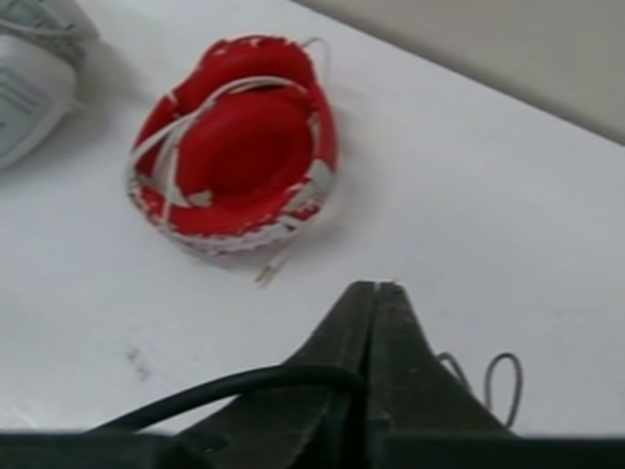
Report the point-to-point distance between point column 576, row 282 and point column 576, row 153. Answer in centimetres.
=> Estimated: 10.4 cm.
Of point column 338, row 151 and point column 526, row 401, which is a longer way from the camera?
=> Point column 338, row 151 sits farther back.
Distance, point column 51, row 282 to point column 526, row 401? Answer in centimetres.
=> Estimated: 31.5 cm.
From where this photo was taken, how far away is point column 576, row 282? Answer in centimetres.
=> Somewhere near 48.7 cm.
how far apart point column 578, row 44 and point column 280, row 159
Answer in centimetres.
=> approx 21.3 cm
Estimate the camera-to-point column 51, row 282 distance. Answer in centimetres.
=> About 52.7 cm.
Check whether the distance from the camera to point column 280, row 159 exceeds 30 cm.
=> Yes
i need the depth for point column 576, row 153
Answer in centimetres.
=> It's roughly 53.7 cm from the lens.
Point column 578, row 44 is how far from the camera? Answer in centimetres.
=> 49.2 cm.
